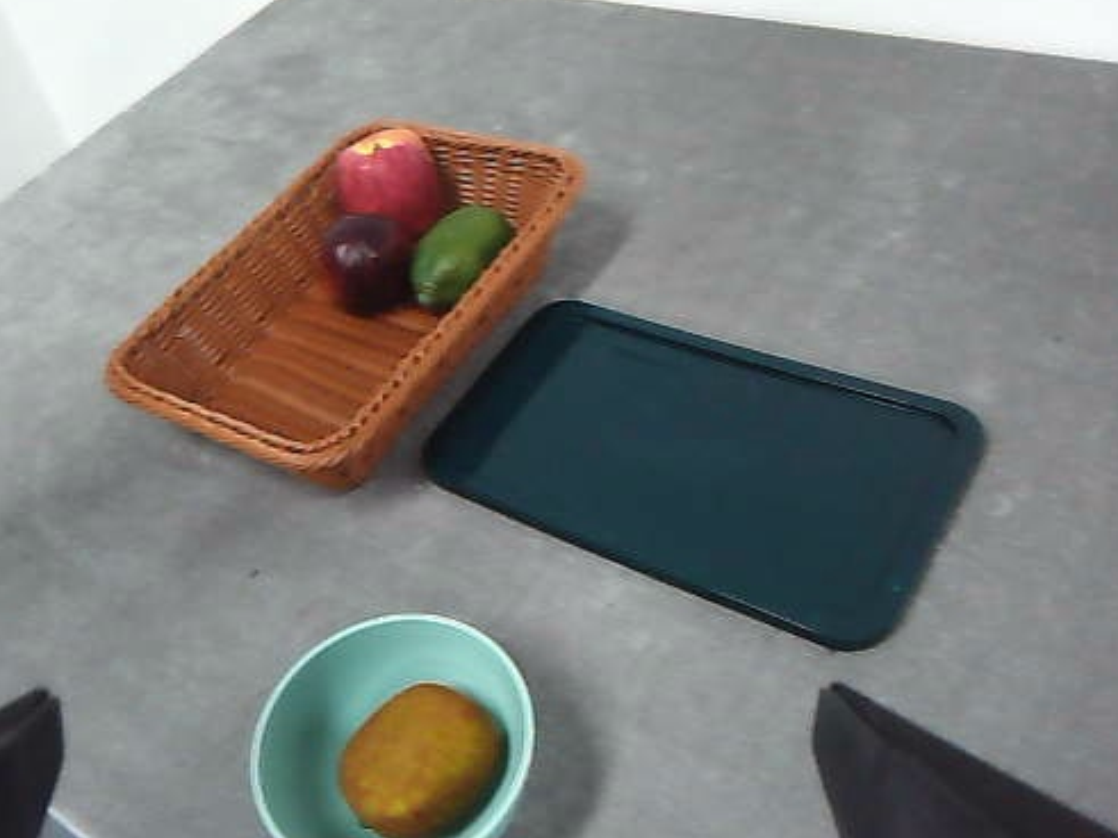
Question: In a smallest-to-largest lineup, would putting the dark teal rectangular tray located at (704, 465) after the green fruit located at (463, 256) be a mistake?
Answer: No

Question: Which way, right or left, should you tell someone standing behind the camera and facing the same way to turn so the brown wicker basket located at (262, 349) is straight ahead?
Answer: Left

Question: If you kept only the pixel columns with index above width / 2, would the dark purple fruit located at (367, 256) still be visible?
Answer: No

